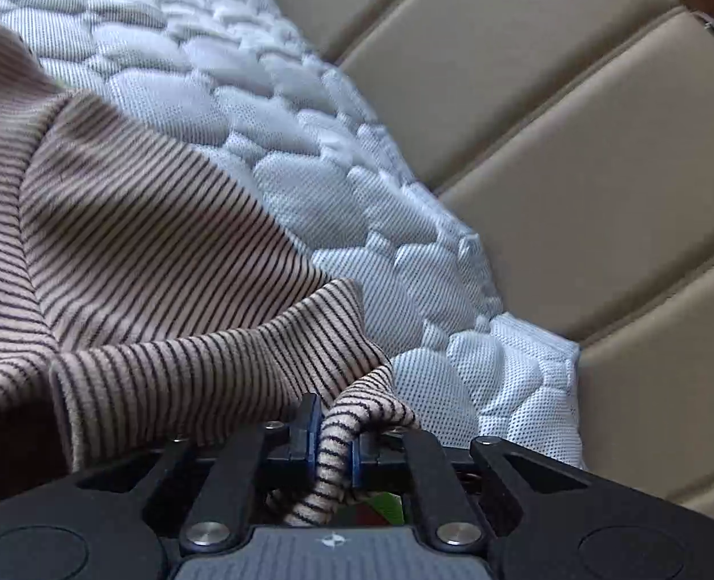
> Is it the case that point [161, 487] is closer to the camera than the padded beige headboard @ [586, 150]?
Yes.
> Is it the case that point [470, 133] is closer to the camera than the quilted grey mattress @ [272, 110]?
No.
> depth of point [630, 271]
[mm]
Its depth is about 287 mm.
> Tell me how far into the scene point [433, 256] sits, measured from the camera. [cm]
It's 29.5 cm away.
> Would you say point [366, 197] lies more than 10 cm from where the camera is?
Yes.
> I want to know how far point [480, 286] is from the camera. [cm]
About 32.7 cm from the camera.
